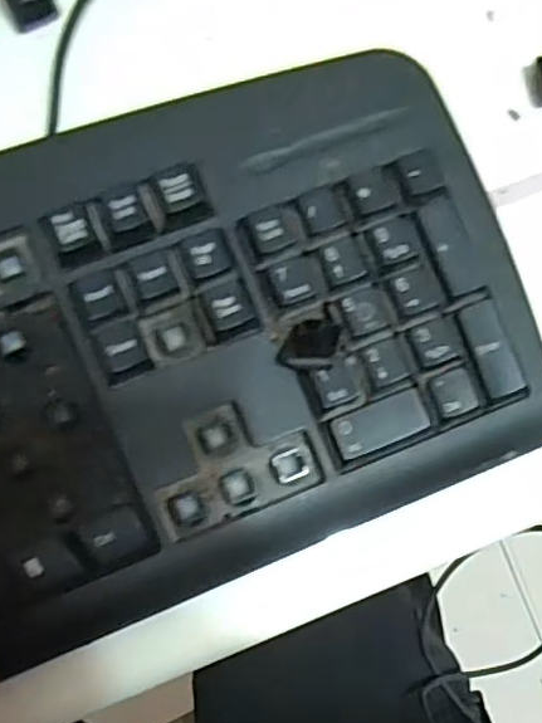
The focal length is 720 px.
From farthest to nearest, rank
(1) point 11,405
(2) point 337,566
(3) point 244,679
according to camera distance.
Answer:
1. (3) point 244,679
2. (2) point 337,566
3. (1) point 11,405

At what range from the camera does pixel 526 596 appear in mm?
1001

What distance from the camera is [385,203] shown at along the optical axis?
0.26 metres

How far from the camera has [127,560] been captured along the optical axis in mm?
229

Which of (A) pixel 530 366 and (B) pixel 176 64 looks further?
(B) pixel 176 64

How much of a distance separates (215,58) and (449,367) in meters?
0.15

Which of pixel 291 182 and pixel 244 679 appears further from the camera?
pixel 244 679

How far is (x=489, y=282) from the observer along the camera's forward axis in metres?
0.27

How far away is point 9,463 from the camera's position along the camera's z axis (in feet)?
0.80

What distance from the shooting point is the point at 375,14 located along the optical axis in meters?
0.31

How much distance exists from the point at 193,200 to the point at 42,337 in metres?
0.07

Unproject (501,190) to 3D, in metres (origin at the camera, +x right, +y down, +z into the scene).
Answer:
(0.091, -0.065, 0.301)

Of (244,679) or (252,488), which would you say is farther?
(244,679)

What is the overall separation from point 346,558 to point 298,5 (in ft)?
0.72

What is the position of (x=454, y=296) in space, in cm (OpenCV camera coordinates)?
(6.4, -2.1, 26.0)

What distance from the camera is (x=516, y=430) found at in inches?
10.22

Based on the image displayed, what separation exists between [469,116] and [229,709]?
0.39 metres

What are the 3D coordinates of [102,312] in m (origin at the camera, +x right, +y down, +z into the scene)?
(-0.056, -0.015, 0.247)

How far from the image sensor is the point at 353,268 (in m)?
0.26

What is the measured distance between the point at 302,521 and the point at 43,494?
0.09m

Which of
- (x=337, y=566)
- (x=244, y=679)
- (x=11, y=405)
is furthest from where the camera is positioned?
(x=244, y=679)

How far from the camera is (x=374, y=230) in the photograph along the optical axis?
10.28 inches

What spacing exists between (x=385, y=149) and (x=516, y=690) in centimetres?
92.2
